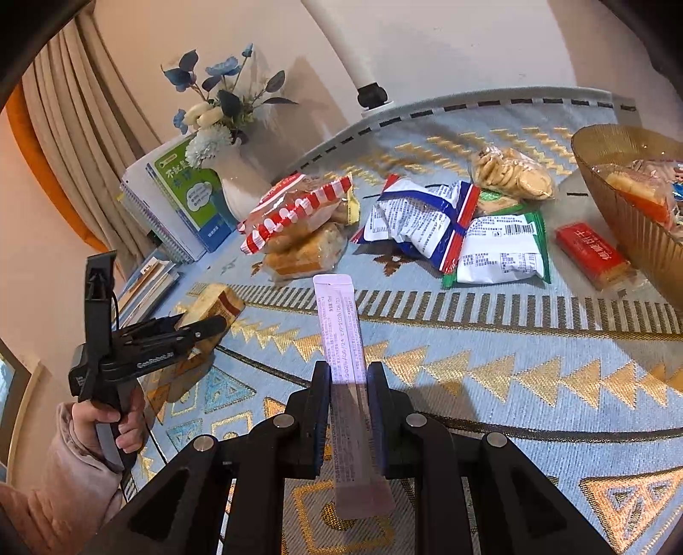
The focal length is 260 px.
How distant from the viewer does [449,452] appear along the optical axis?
6.0 centimetres

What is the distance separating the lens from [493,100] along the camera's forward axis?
0.185 m

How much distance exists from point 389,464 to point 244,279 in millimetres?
320

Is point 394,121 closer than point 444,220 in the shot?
No

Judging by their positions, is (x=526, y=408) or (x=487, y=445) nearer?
(x=487, y=445)

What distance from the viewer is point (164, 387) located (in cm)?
24.7

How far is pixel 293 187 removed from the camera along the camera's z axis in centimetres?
20.4

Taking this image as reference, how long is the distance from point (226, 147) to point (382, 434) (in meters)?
0.469

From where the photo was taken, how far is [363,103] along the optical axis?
0.832 ft

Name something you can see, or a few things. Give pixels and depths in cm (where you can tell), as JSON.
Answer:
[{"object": "amber bowl", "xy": [619, 205]}, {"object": "thin pink sachet", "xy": [346, 354], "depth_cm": 13.0}]

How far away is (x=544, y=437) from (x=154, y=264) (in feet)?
2.626

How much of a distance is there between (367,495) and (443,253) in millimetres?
161

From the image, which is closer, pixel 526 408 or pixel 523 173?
pixel 526 408

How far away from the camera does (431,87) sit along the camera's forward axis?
252 millimetres

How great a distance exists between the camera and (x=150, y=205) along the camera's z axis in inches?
17.44

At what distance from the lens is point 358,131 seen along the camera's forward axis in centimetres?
28.2

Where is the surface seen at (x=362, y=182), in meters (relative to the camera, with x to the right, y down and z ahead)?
(0.025, -0.166, 0.340)

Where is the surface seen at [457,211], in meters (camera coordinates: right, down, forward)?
(0.089, -0.070, 0.185)
